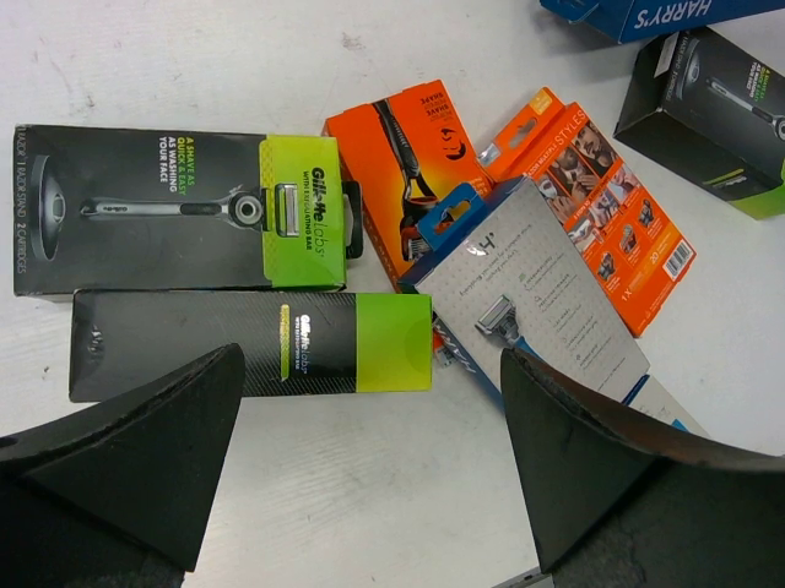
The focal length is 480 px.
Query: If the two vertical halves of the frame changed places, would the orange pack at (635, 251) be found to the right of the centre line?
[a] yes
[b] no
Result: b
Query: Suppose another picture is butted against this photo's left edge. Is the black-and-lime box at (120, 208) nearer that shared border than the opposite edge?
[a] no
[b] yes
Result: b
